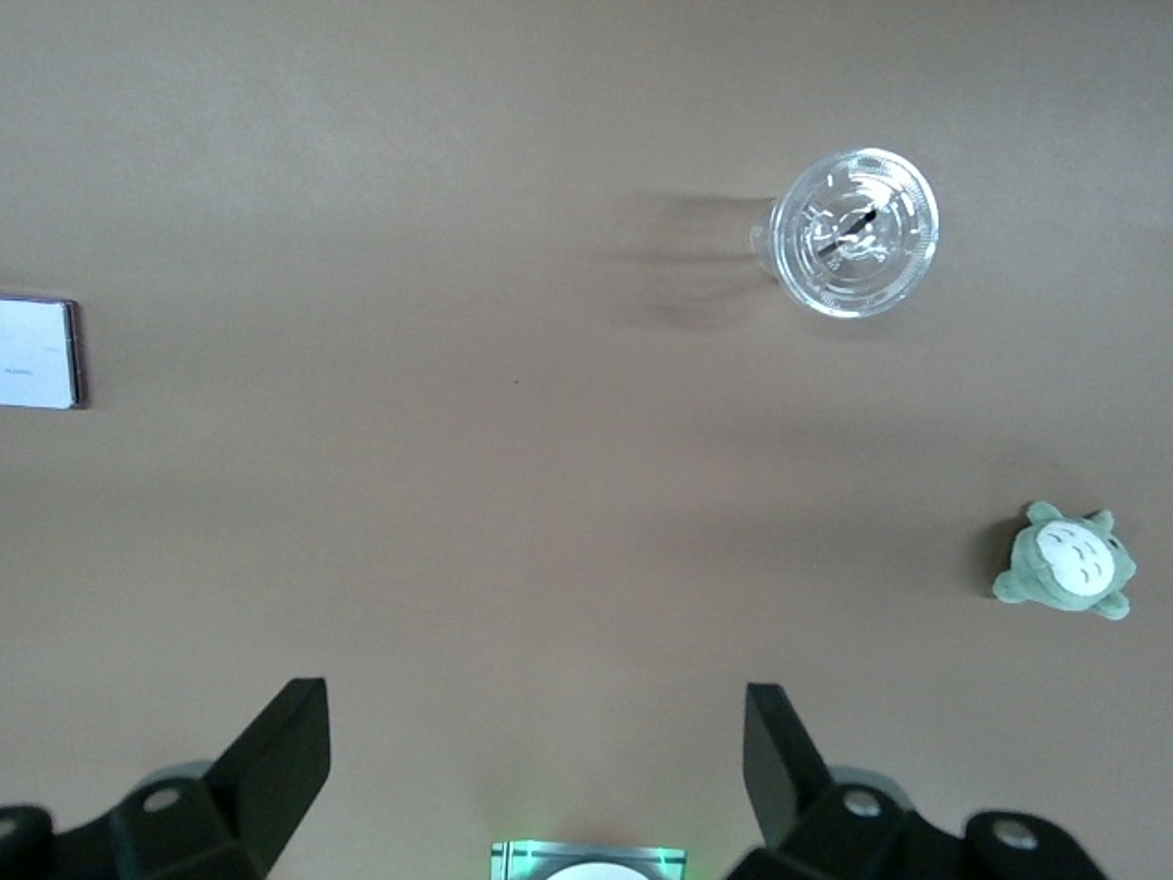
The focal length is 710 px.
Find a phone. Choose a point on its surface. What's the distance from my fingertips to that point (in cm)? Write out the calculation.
Where the fingertips would meet: pixel (544, 701), depth ≈ 16.4 cm
Phone: pixel (39, 354), depth ≈ 54.6 cm
Forward = object depth - fingertip depth = 54.6 - 16.4 = 38.2 cm
Right of the fingertips ≈ -41.8 cm
Down from the fingertips ≈ -12.8 cm
Straight-line distance = sqrt(forward^2 + right^2 + down^2) = sqrt(38.2^2 + (-41.8)^2 + (-12.8)^2) = 58.1 cm
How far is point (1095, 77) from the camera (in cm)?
53.2
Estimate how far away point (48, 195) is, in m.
0.533
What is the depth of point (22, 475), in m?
0.588
